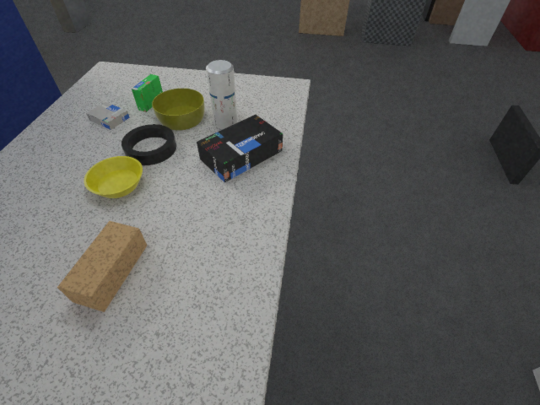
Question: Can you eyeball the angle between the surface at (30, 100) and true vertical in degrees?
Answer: 0 degrees.

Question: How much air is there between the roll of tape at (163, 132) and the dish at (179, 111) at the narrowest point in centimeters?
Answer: 1.2 centimetres.

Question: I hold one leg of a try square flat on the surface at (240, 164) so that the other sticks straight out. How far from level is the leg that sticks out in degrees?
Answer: 0 degrees.

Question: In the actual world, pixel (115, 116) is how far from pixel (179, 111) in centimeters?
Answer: 13.6 centimetres.

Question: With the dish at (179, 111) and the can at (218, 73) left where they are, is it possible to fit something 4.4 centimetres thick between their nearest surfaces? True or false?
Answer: False.

